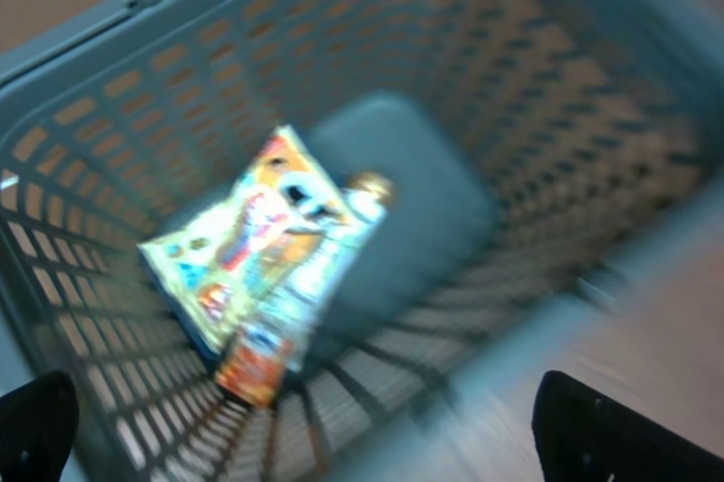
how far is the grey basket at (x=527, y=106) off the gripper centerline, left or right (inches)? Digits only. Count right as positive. +7.7
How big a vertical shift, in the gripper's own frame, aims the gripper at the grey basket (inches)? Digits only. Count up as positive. +0.5
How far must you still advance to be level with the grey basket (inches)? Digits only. 12.4
